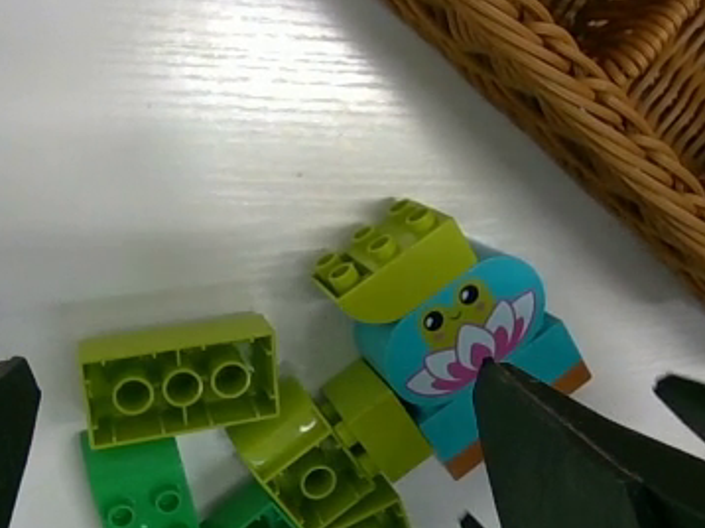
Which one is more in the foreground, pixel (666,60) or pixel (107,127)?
Pixel (107,127)
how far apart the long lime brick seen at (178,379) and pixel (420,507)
12.2 centimeters
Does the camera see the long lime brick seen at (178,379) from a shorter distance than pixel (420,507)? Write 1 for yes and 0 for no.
1
